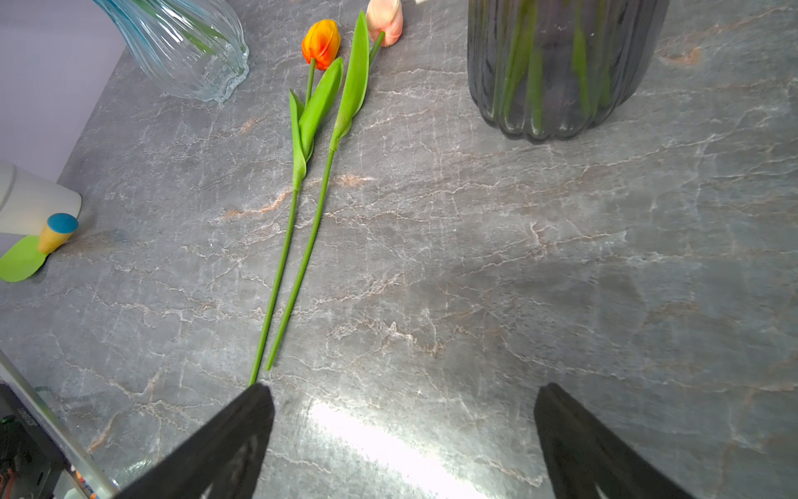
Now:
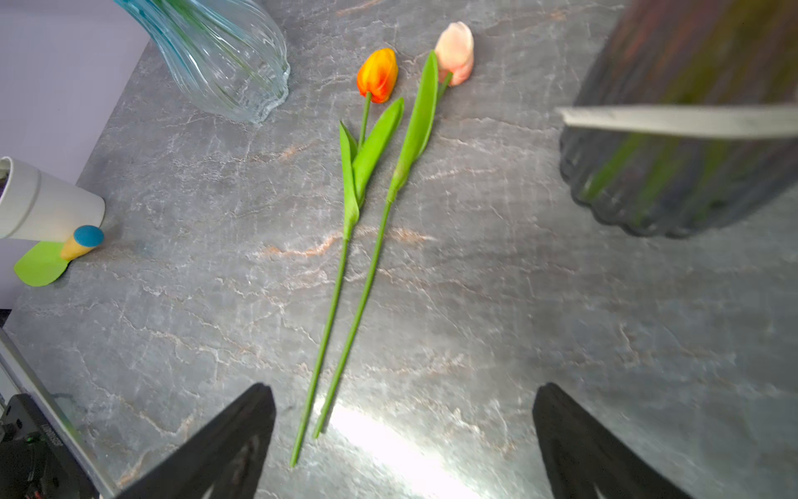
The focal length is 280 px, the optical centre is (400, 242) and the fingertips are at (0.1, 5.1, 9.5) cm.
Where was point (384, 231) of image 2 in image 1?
[328, 178]
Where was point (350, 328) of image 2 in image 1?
[300, 269]
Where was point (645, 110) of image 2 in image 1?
out of view
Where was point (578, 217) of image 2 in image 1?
[494, 139]
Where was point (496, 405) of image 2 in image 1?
[427, 312]
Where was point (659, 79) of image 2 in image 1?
out of view
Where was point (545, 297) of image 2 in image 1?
[467, 212]
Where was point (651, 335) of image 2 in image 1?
[557, 228]
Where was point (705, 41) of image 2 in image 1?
out of view
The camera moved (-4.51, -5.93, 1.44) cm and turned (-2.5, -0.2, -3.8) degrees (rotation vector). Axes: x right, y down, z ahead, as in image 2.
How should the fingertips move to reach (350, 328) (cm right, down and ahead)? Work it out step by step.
Same point in image 1: (300, 269)
Lens distortion: small
With the camera's turn undone = (300, 269) rotated by (2.5, 0.2, 3.8) degrees = (300, 250)
Disparity in y = 250 - 328 = -78 px
Pixels from centre = 250 - 242 = 8 px
Depth = (focal length * move down - pixels from centre * move ahead) / disparity = (280 * (-5.93) - 8 * 1.44) / (-78) = (-1660.4 - 11.52) / (-78) = -1671.92 / (-78) = 21.4 cm
Right of the camera ≈ -3.8 cm
Down from the camera ≈ 6.1 cm
Offset = (right, down, depth) - fingertips = (-3.8, 6.1, 21.4) - (0.1, 5.1, 9.5) = (-3.9, 1.0, 11.9) cm
If I closed now, would that point be between the fingertips? no
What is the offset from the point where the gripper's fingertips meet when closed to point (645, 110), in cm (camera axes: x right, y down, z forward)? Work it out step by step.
Same point in image 1: out of view, so can't triangulate
Estimated depth ≈ 7.9 cm
Right of the camera ≈ 6.9 cm
Down from the camera ≈ -3.5 cm
Offset = (right, down, depth) - fingertips = (6.9, -3.5, 7.9) - (0.1, 5.1, 9.5) = (6.8, -8.6, -1.6) cm
If I closed now, would that point be between the fingertips? no
